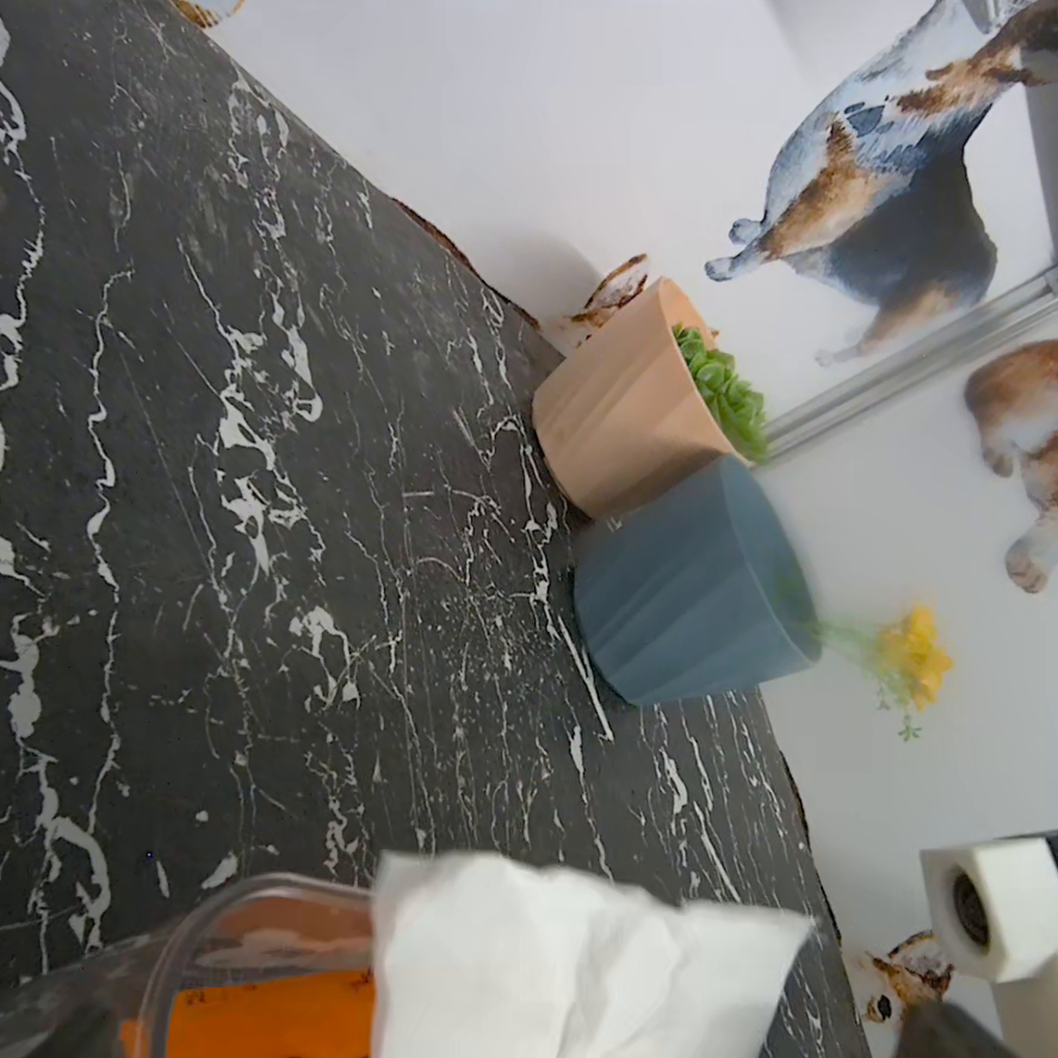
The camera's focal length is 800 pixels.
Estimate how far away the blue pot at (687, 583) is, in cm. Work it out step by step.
True size ~ 11.8 cm
Opposite edges: (648, 504), (730, 689)
Apparent size = sqrt((730 - 648)**2 + (689 - 504)**2) = 202 px
Distance = focal length * true size / apparent size = 800 * 11.8 / 202 = 46.7 cm
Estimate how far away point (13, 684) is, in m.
0.22
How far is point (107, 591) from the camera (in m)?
0.26
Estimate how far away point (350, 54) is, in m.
0.48
